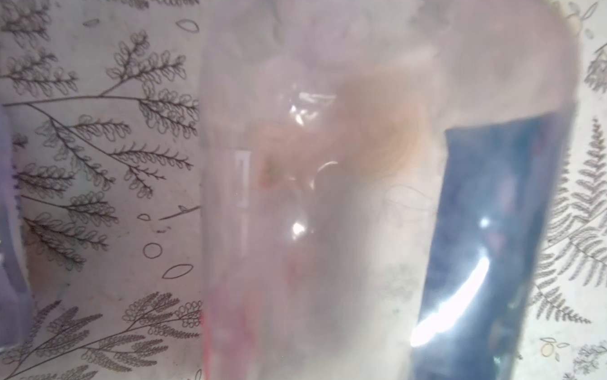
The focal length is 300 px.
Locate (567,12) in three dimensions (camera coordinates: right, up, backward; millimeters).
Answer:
(114, 71, -129)

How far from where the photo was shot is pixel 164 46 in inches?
4.54

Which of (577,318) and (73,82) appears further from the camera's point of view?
(577,318)

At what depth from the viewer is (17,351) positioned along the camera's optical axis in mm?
115

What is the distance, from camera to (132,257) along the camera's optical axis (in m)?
0.117

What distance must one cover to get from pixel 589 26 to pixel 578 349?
0.149m

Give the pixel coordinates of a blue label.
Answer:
(484, 273)

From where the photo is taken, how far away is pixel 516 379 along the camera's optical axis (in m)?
0.139

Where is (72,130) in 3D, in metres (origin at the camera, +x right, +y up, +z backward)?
(-0.077, 0.018, -0.114)

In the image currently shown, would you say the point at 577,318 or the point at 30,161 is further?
the point at 577,318

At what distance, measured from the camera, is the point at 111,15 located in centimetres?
11.4

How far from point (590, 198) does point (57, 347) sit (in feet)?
0.782

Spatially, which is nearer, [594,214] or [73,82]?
[73,82]

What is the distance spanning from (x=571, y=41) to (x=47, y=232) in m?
0.220

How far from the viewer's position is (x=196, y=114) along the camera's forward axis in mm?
117

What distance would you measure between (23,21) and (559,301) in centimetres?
24.2

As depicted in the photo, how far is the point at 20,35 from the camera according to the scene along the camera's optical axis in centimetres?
11.2

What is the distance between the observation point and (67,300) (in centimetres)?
11.6
